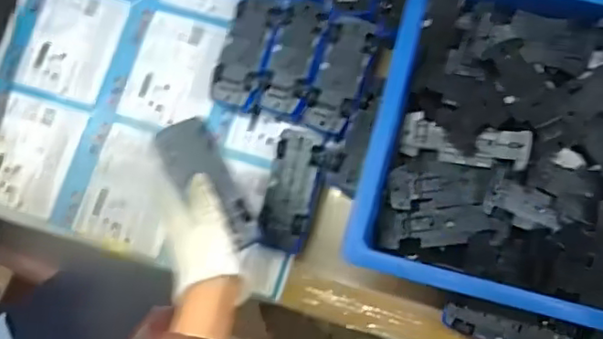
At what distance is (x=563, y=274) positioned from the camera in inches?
19.39

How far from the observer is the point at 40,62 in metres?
0.778

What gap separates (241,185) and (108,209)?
0.160 meters

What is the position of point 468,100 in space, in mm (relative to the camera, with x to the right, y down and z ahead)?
(167, -68, 566)

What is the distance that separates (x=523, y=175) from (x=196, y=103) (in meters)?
0.380

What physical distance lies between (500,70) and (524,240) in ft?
0.549

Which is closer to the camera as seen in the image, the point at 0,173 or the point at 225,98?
the point at 225,98

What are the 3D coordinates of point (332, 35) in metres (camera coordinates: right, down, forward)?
(0.038, -0.144, 0.652)

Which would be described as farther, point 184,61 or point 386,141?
point 184,61

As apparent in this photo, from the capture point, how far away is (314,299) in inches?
25.02

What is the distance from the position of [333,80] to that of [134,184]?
258mm

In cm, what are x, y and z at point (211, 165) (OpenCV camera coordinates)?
(-7.9, -0.2, 57.2)

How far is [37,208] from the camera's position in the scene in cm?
73.8

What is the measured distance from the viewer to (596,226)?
492 mm

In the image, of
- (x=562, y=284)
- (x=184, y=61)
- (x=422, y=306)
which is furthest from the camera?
(x=184, y=61)

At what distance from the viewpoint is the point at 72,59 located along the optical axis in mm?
771

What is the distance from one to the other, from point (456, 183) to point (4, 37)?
0.578 metres

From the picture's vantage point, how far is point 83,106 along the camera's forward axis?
75.2cm

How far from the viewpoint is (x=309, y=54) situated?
65.4cm

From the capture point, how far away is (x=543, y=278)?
50.1cm

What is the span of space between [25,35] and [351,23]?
0.408m

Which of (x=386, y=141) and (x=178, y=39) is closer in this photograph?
(x=386, y=141)

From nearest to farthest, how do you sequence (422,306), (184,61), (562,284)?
1. (562,284)
2. (422,306)
3. (184,61)
